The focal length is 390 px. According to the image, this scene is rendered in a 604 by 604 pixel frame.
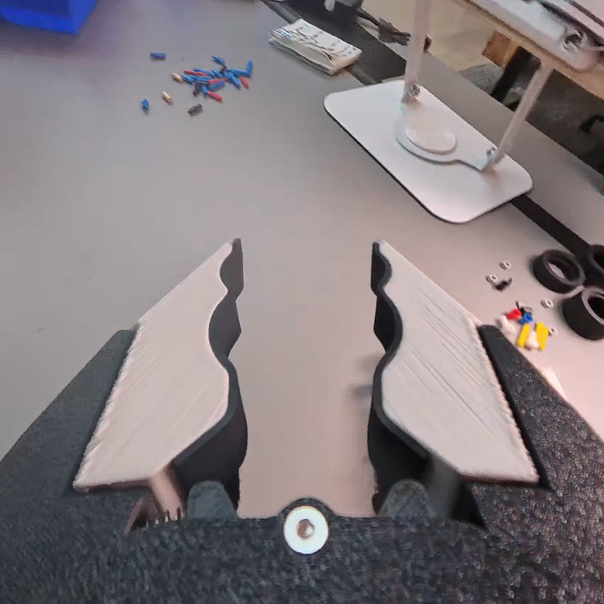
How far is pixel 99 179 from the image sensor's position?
319mm

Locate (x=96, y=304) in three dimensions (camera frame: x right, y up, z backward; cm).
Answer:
(-13.6, 0.0, -26.2)

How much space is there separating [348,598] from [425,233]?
0.34 meters

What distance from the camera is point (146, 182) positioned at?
0.33 metres

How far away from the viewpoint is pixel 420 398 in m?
0.08

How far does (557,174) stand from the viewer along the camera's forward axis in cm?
45.5

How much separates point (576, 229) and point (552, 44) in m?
0.22

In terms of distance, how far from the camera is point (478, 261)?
0.35 metres

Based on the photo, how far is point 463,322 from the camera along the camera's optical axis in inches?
3.71

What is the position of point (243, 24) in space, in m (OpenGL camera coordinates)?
(-0.078, 0.384, -0.509)

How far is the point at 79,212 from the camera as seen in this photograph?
29.8 centimetres

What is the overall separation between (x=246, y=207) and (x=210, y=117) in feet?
0.43

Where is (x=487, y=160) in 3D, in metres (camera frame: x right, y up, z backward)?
(0.204, 0.156, -0.408)

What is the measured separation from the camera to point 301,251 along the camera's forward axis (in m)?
0.32

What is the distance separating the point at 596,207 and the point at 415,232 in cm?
25.2

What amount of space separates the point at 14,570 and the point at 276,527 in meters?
0.04

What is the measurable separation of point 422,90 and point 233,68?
0.25 meters

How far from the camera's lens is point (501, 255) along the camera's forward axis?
36.1 centimetres
